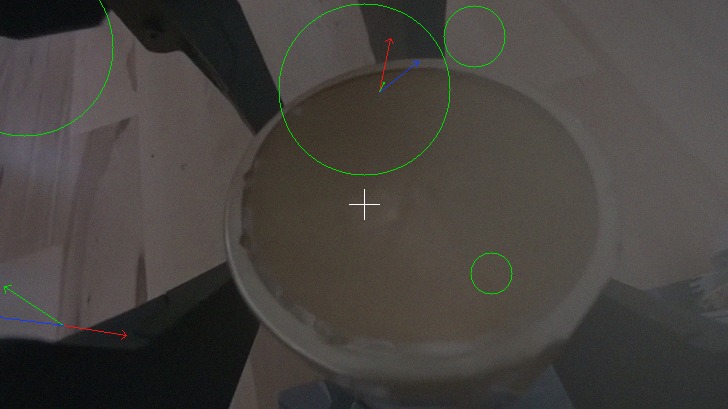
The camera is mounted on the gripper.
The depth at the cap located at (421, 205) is 79 millimetres.
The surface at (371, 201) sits 80 millimetres from the camera.
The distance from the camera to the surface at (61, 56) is 261 millimetres.
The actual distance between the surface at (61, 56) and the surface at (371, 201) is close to 300 millimetres.
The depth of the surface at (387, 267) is 73 millimetres.
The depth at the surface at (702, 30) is 208 millimetres.
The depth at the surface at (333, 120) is 83 millimetres.
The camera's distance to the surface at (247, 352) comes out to 91 millimetres.
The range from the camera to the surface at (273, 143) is 78 millimetres.
